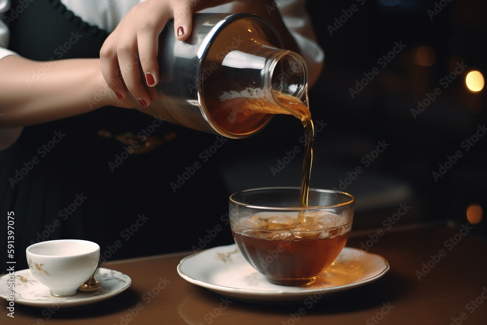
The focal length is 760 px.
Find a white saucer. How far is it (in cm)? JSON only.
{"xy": [256, 286], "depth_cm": 60.0}
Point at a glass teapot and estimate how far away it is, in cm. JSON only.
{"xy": [227, 76], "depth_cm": 55.8}
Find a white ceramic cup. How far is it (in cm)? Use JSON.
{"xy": [63, 263], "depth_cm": 55.3}
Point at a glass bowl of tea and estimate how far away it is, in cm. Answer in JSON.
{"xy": [290, 231], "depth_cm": 57.8}
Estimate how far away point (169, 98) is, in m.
0.573
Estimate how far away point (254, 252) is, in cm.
59.6
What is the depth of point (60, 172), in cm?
78.8
